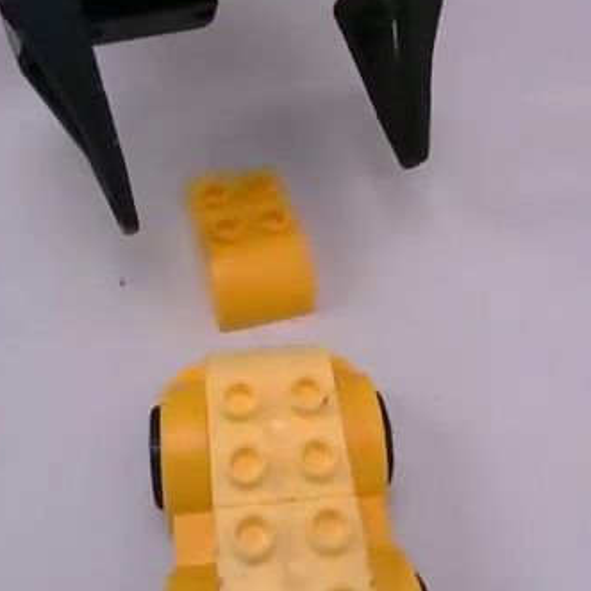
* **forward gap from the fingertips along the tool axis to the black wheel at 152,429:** 7 cm
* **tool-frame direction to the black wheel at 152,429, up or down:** Down
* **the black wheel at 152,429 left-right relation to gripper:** Left
